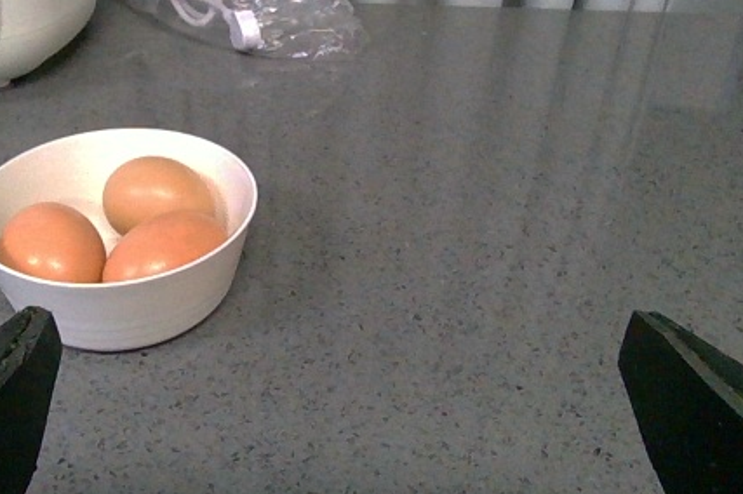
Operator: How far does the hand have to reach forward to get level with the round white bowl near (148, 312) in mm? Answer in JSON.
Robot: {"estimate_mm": 121}
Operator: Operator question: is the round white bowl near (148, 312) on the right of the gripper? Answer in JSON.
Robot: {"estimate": false}
